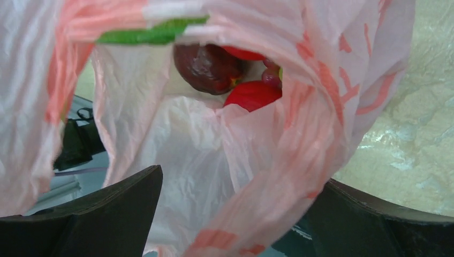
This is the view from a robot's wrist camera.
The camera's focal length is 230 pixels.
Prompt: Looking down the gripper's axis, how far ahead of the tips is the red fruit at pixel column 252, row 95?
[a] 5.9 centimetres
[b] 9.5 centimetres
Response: b

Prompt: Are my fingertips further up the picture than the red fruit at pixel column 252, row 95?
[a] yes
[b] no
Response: b

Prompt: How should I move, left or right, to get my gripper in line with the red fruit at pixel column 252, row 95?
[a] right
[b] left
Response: a

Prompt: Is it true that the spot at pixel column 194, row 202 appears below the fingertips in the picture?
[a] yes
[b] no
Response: a

